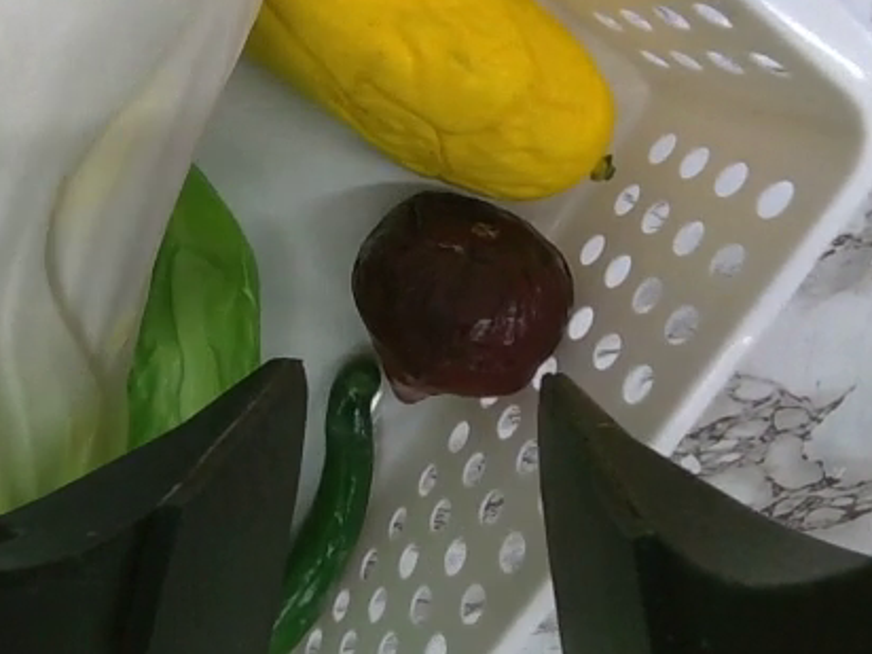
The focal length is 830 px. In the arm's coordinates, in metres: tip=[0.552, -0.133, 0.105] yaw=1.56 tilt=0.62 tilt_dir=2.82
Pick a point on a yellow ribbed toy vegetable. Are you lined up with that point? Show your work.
Yellow ribbed toy vegetable: at (390, 22)
Where the gripper would land if lowered vertically: (387, 329)
Offset right in the picture ≈ 0.000 m
Offset up in the picture ≈ 0.064 m
Picture right, in the arm's axes = (cos(yaw), sin(yaw)) = (cos(1.56), sin(1.56)) = (0.011, 1.000)
Picture up, in the arm's axes = (-sin(yaw), cos(yaw)) = (-1.000, 0.011)
Move = offset right × picture right + offset up × picture up = 0.000 × (0.011, 1.000) + 0.064 × (-1.000, 0.011) = (-0.064, 0.001) m
New position = tip + move = (0.552, -0.133) + (-0.064, 0.001) = (0.488, -0.132) m
Distance to move = √((-0.064)² + 0.001²) = 0.064 m
Lined up (within 0.02 m)? 0.064 ≥ 0.02, so no
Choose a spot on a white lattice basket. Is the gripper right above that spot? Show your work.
White lattice basket: at (756, 96)
Where the gripper would land if lowered vertically: (387, 329)
Offset right in the picture ≈ 0.071 m
Offset up in the picture ≈ 0.050 m
Picture right, in the arm's axes = (cos(yaw), sin(yaw)) = (cos(1.56), sin(1.56)) = (0.011, 1.000)
Picture up, in the arm's axes = (-sin(yaw), cos(yaw)) = (-1.000, 0.011)
Move = offset right × picture right + offset up × picture up = 0.071 × (0.011, 1.000) + 0.050 × (-1.000, 0.011) = (-0.049, 0.072) m
New position = tip + move = (0.552, -0.133) + (-0.049, 0.072) = (0.503, -0.061) m
Distance to move = √((-0.049)² + 0.072²) = 0.087 m
Lined up (within 0.02 m)? 0.087 ≥ 0.02, so no
